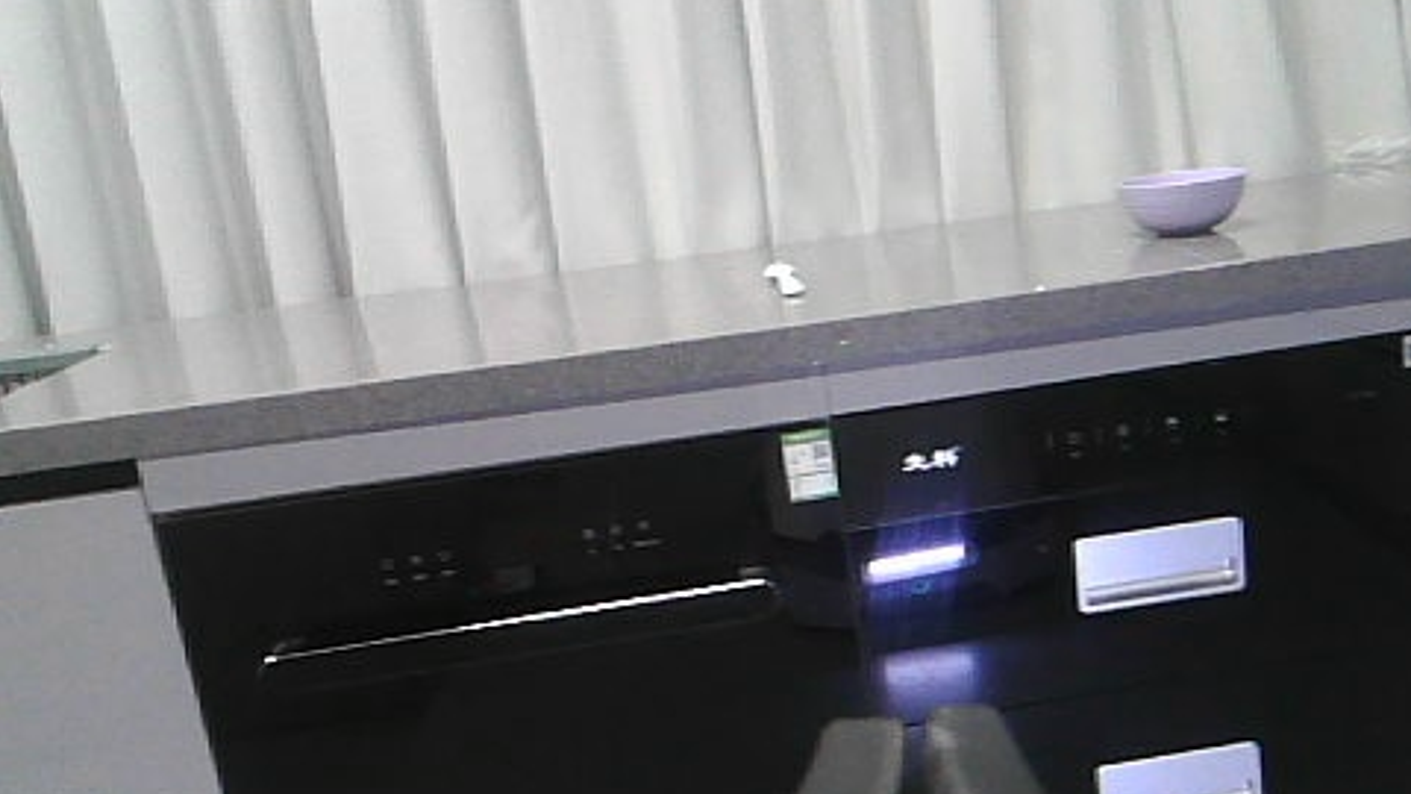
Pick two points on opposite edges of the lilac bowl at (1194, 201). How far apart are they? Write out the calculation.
Actual size ≈ 11.8 cm
Endpoints: (1121, 201), (1239, 201)
Size in pixels = 1239 - 1121 = 118 px
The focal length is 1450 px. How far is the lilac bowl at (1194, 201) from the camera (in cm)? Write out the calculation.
Distance from the camera = focal length × actual size / size in pixels = 1450 × 11.8 / 118 = 145.0 cm
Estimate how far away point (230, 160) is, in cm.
183.6
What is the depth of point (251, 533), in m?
1.257
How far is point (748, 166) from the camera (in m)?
1.873
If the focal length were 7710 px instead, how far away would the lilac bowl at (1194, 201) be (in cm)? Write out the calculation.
Distance from the camera = focal length × actual size / size in pixels = 7710 × 11.8 / 118 = 771.0 cm
